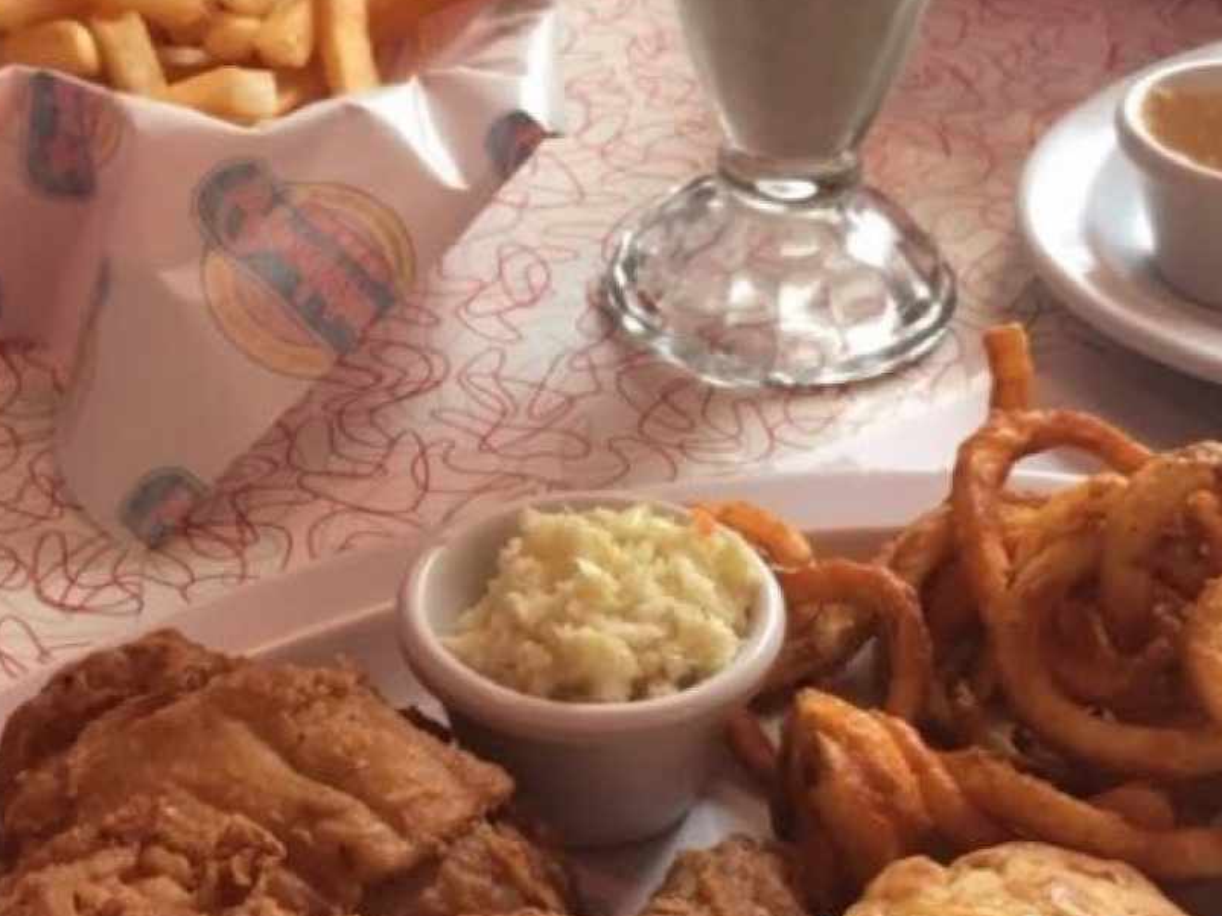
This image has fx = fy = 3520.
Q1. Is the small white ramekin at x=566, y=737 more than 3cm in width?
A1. Yes

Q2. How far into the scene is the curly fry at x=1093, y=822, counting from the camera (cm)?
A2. About 59.7cm.

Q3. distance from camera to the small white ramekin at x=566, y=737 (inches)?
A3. About 24.0in from the camera.

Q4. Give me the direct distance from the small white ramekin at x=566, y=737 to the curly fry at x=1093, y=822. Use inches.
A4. About 3.6in.

